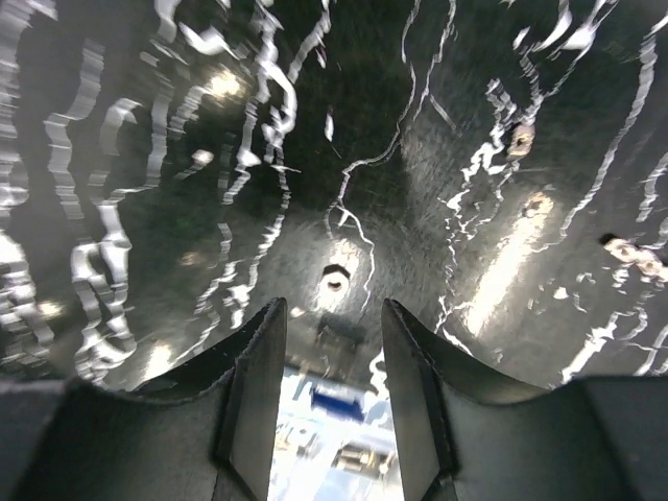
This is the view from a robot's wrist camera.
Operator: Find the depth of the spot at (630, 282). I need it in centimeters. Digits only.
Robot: 20.5
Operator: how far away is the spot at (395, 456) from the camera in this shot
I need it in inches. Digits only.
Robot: 9.9
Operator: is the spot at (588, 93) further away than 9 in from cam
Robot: No.
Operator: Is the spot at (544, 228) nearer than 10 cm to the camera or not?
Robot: No.
